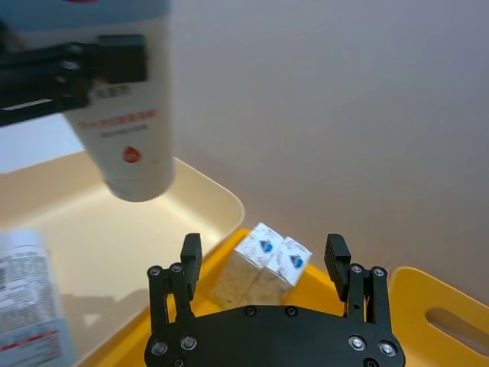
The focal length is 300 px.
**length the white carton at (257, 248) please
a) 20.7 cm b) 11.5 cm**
b

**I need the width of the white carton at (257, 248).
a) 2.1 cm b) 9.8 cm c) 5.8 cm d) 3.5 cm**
d

